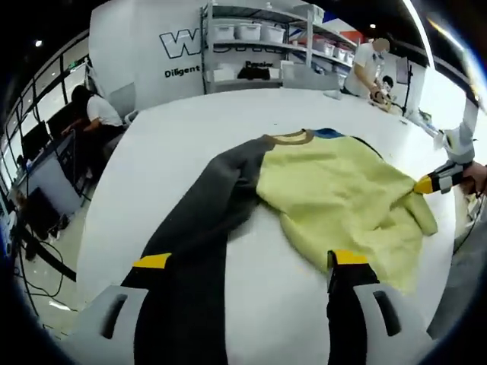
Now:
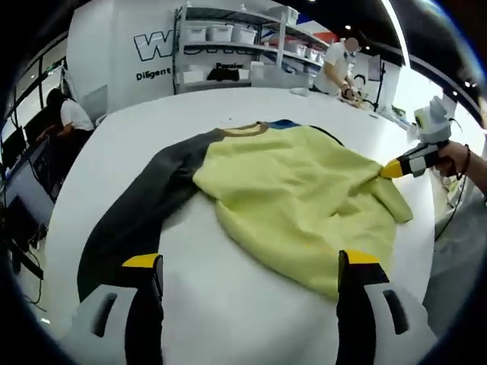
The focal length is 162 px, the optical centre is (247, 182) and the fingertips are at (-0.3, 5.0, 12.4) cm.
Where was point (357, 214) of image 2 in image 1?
[394, 227]
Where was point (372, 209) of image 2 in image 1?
[406, 222]
